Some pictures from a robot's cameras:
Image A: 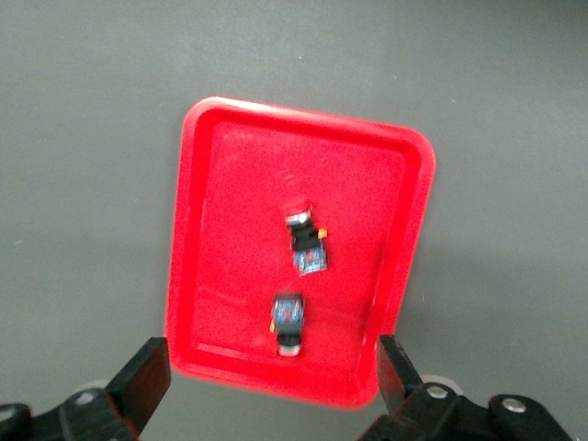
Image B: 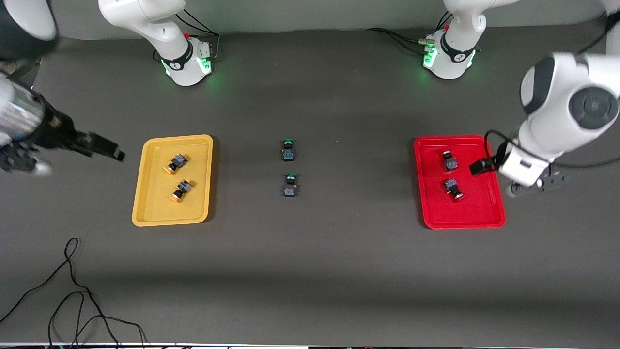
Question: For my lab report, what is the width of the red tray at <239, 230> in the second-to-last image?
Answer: 10.6in

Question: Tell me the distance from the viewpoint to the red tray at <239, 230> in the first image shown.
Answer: 16.6in

